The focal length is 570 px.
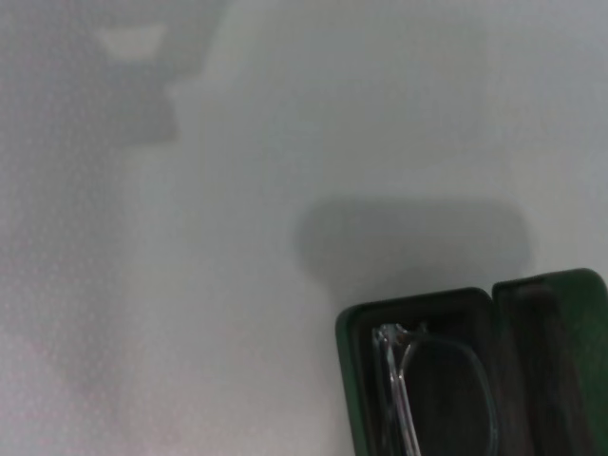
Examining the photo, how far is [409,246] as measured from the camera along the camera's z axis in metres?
0.249

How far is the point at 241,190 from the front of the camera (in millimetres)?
233

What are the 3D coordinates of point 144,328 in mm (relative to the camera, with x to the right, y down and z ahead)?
(-61, 36, 213)

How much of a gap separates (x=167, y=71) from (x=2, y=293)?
105 millimetres

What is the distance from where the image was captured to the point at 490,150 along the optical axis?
271 millimetres

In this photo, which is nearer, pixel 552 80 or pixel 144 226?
pixel 144 226

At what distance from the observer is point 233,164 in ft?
0.768

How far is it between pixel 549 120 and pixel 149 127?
0.191 m

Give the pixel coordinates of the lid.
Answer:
(557, 362)

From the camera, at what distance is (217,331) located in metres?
0.219

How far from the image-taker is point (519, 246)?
10.45 inches

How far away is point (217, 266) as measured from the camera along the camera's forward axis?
0.224 m

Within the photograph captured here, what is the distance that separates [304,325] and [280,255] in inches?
1.17

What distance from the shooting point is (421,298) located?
227mm

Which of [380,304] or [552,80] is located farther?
[552,80]

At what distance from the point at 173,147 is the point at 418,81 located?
0.386 ft

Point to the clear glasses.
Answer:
[417,399]

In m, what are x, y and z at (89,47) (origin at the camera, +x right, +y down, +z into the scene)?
(-0.087, -0.072, 0.230)
